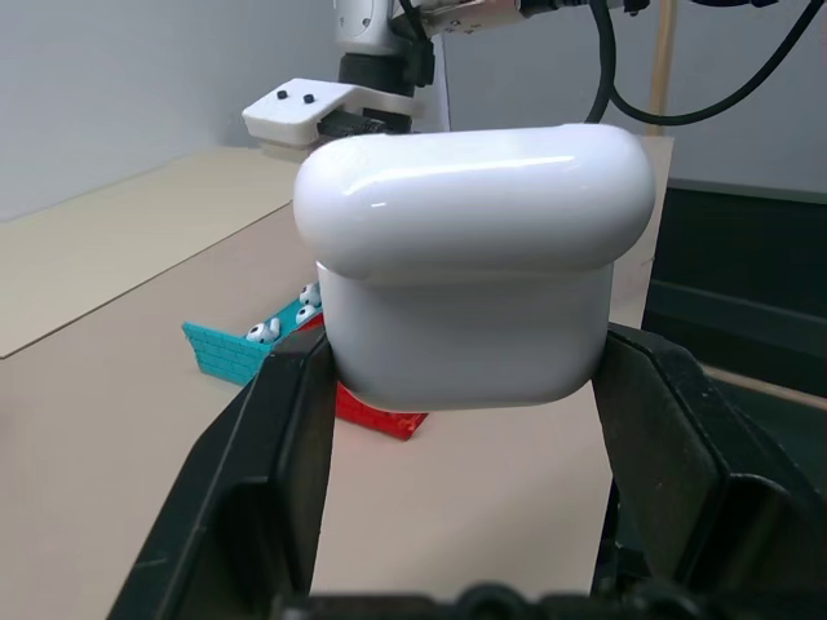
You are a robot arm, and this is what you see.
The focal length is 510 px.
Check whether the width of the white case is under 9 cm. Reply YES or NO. YES.
